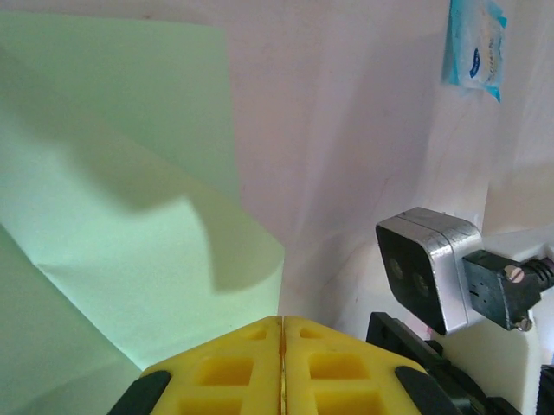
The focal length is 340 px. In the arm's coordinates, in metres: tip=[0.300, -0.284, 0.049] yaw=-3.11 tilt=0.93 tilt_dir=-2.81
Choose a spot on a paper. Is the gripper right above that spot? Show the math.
Paper: pixel (154, 255)
Going straight down, the gripper lands at: (205, 300)
Error right in the image ~ -0.016 m
Error up in the image ~ 0.022 m
Image right, in the arm's axes = (cos(yaw), sin(yaw)) = (cos(-3.11), sin(-3.11)) = (-1.000, -0.032)
Image up, in the arm's axes = (-sin(yaw), cos(yaw)) = (0.032, -1.000)
Move = error right * image right + error up * image up = -0.016 * (-1.000, -0.032) + 0.022 * (0.032, -1.000) = (0.017, -0.021) m
Goal = tip + move = (0.300, -0.284) + (0.017, -0.021) = (0.317, -0.305) m
Length of the move = sqrt(0.017**2 + (-0.021)**2) = 0.027 m
Lined up (within 0.02 m)? 0.027 >= 0.02, so no
